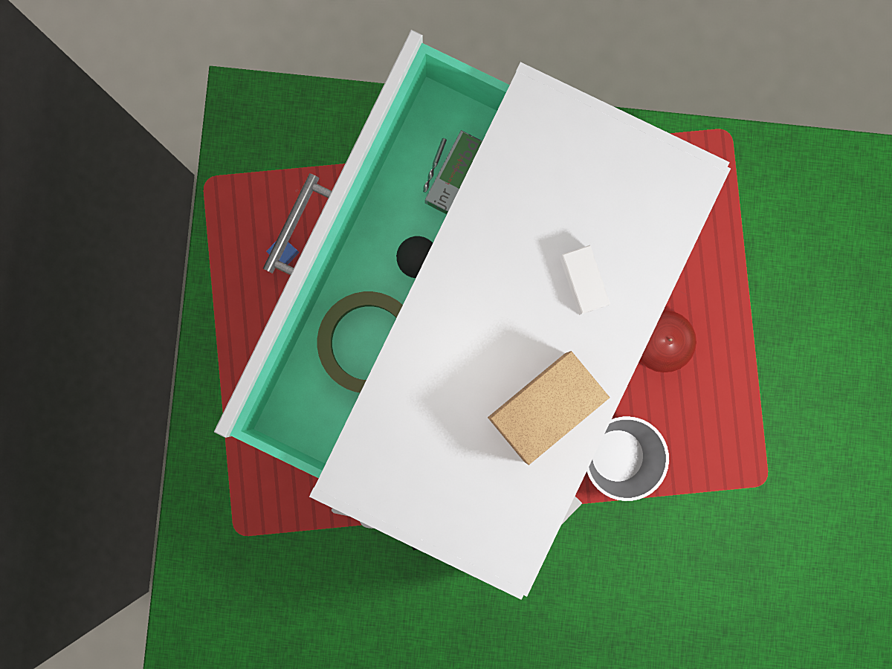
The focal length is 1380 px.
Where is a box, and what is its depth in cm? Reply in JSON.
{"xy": [548, 407], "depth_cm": 122.8}
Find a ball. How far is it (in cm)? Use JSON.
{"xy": [412, 255], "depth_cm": 138.1}
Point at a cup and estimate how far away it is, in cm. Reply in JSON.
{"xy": [629, 459], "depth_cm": 155.6}
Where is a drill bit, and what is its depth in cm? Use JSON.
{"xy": [435, 163], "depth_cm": 142.5}
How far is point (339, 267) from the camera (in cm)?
142.3
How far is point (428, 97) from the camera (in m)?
1.432
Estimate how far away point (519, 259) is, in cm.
129.5
